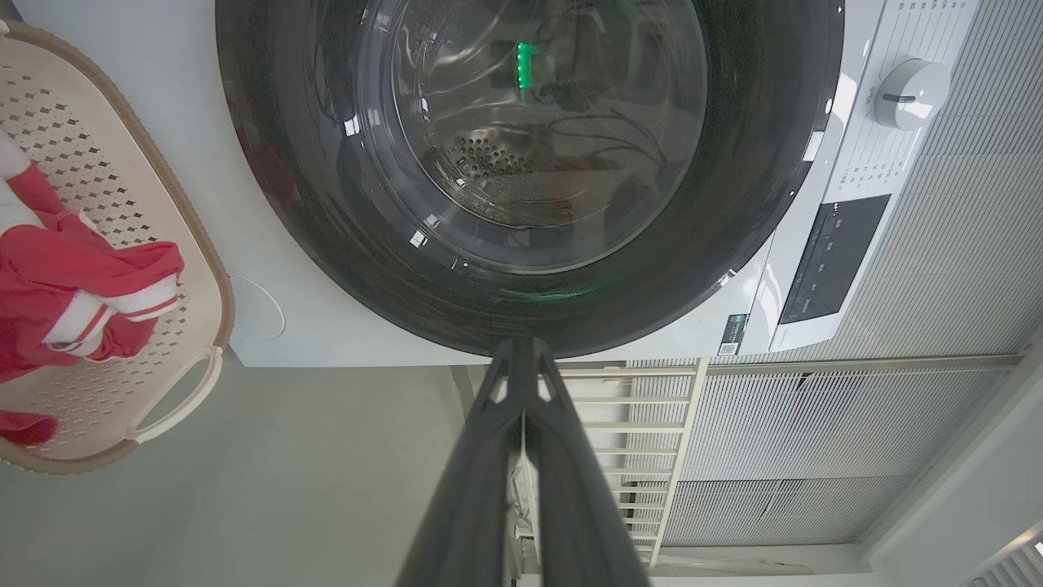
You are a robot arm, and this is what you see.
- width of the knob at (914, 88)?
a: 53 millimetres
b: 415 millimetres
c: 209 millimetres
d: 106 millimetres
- a: 53 millimetres
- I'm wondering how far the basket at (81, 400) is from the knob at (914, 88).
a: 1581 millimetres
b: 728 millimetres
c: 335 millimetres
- b: 728 millimetres
